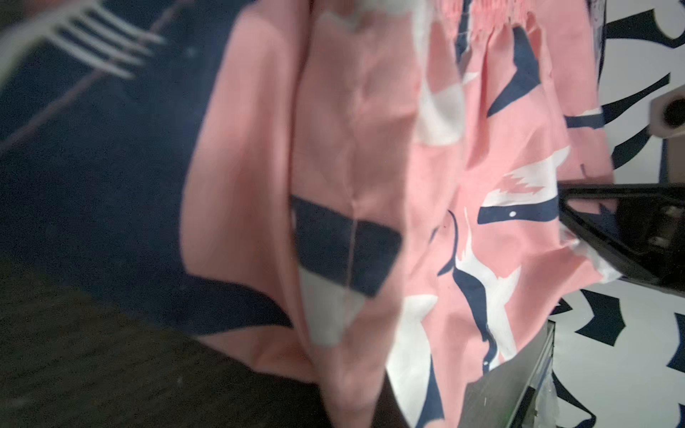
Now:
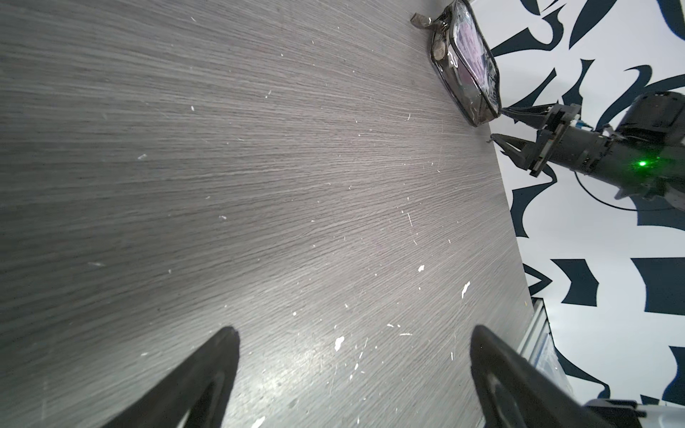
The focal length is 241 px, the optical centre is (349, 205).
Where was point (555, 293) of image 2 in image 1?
[571, 321]
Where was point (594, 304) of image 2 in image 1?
[611, 343]
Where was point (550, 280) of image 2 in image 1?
[570, 308]
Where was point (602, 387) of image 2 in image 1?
[588, 416]
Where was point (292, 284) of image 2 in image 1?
hidden
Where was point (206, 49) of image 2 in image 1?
out of view
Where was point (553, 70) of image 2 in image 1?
[673, 75]
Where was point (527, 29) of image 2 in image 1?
[659, 10]
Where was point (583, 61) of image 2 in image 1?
out of view
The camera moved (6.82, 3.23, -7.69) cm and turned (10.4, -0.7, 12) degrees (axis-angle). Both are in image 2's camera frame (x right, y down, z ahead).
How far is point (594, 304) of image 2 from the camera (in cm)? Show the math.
Same point in image 1: (611, 343)
Lens distortion: small, but non-square pixels can throw off triangulation
Depth by eye: about 51.2 cm
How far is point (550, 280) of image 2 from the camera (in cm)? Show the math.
Same point in image 1: (570, 308)
Lens distortion: small
Corrected for the turn = (570, 308) rotated by (-10.4, 0.7, -12) degrees = (617, 310)
Disparity in x = 617 - 550 = 67 px
Pixels from centre = 617 - 349 = 268 px
Depth = (focal length * move right - pixels from centre * move ahead) / disparity = (241 * 6.82 - 268 * (-7.69)) / 67 = (1643.62 - (-2060.92)) / 67 = 3704.54 / 67 = 55.3 cm
